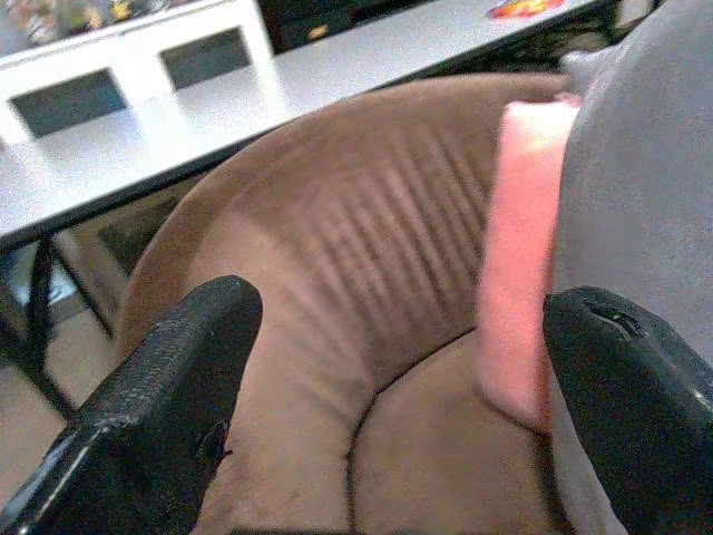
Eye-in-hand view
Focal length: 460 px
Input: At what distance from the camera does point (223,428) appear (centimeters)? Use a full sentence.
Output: Relative to the camera, point (223,428) sits at a depth of 8.1 cm.
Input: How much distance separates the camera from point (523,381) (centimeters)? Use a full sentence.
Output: The distance from the camera to point (523,381) is 49.6 cm.
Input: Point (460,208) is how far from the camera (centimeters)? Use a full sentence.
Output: Looking through the camera, point (460,208) is about 64.4 cm away.
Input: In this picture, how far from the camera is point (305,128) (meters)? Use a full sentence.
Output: The depth of point (305,128) is 0.620 m.
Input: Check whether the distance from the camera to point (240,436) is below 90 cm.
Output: Yes
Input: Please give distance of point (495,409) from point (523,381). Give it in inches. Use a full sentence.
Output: The distance separating point (495,409) and point (523,381) is roughly 3.3 in.
